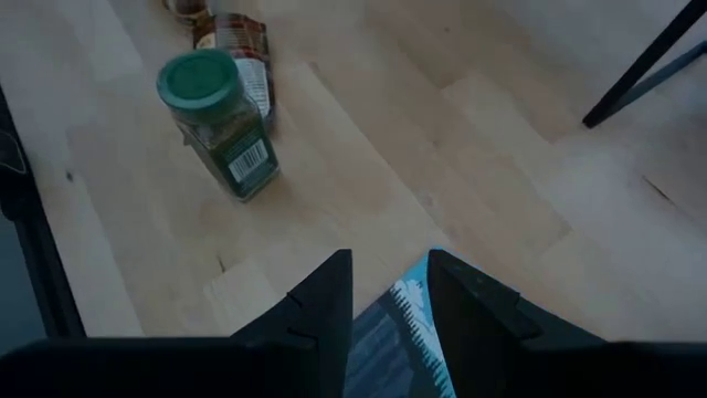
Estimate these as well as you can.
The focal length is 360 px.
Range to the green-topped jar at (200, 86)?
19.8 centimeters

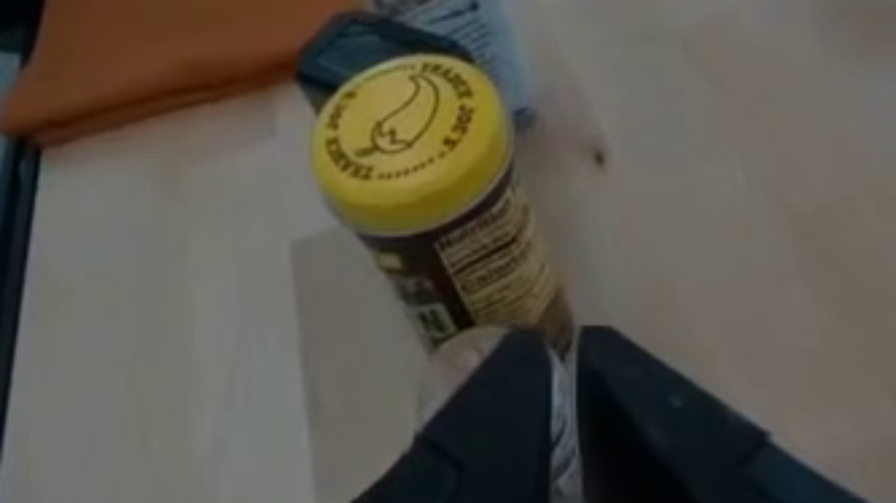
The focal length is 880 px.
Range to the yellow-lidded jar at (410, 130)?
20.5 centimeters

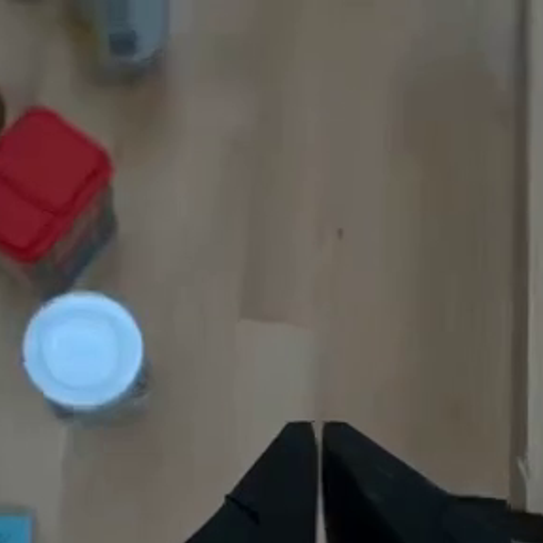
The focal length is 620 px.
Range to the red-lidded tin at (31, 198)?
26.5 centimeters

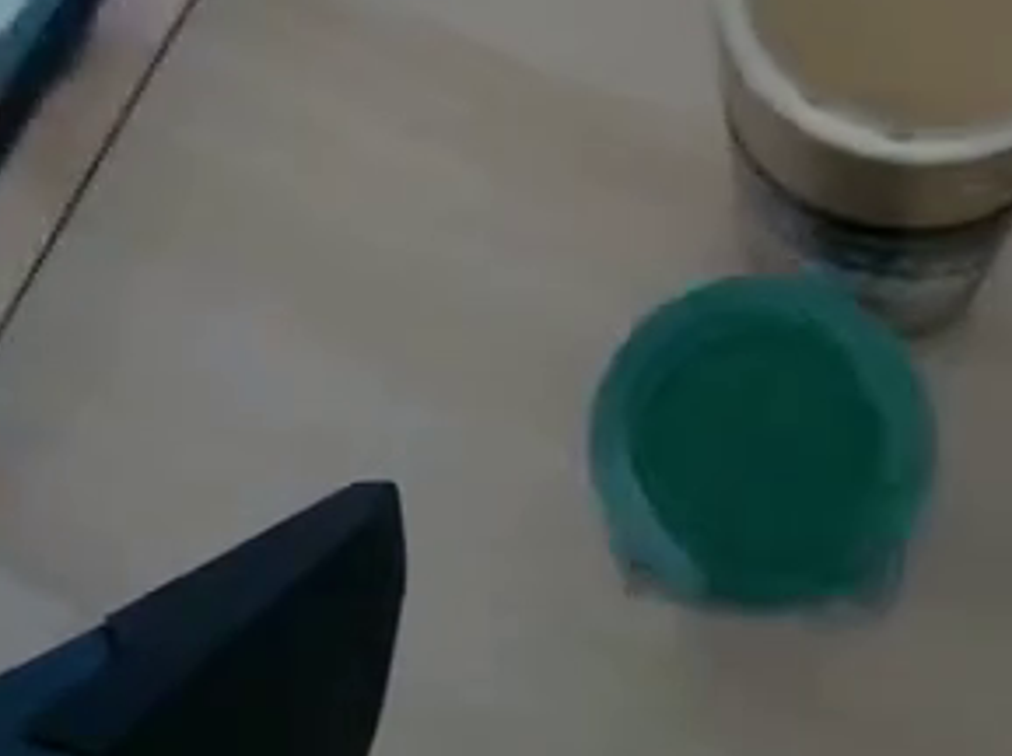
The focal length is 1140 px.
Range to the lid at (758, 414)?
14.7 centimeters

